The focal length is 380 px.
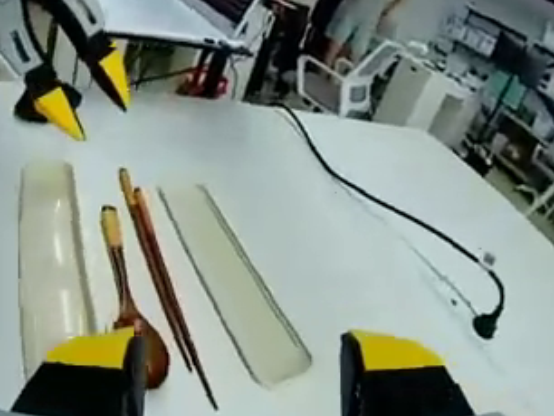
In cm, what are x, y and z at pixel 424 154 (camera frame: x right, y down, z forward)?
(35.6, -12.0, 86.1)

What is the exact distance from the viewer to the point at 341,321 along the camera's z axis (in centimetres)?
34.5

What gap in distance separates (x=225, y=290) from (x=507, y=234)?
633 millimetres

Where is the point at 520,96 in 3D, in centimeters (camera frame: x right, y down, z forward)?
(236.1, -97.6, 299.4)

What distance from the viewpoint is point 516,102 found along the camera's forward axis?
119.08 inches

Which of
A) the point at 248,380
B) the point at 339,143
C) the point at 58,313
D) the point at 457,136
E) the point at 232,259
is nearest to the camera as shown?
the point at 58,313

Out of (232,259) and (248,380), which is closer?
(248,380)

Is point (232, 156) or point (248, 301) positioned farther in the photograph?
point (232, 156)

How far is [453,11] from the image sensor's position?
14.783ft

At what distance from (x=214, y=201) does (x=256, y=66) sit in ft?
6.534

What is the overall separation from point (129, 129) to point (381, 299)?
36.7cm

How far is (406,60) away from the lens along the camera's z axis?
2.986 m

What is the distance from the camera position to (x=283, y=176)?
51.6 centimetres

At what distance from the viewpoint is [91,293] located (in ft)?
0.849

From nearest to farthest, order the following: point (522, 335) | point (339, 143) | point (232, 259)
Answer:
point (232, 259), point (522, 335), point (339, 143)

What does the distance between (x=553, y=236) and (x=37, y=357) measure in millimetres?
3753

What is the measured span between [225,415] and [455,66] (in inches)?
214.64

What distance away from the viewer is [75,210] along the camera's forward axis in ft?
1.030

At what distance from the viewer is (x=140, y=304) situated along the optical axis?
0.273 m

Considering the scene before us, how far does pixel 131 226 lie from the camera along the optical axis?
332mm

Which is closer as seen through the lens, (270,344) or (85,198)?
(270,344)

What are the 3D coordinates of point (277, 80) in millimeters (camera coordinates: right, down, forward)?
(13, -846, 2432)

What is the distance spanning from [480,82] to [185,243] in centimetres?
486.6
